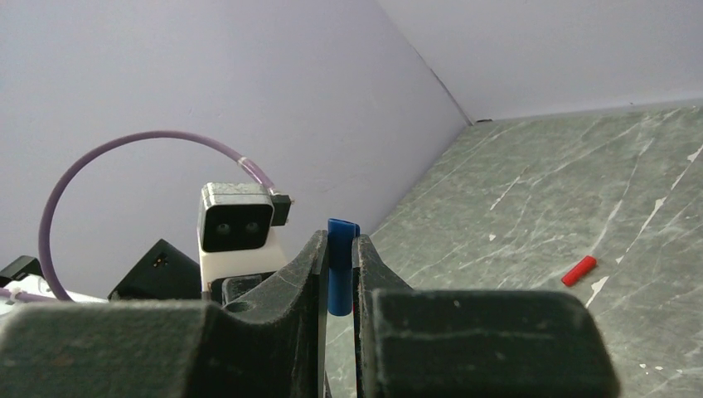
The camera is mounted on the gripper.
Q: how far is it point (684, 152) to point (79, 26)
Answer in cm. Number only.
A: 92.5
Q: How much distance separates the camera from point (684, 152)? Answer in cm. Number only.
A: 42.2
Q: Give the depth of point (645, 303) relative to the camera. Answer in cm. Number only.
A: 33.7
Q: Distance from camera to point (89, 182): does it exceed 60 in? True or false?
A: False
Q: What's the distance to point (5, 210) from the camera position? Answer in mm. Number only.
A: 606
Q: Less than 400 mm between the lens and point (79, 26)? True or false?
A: False
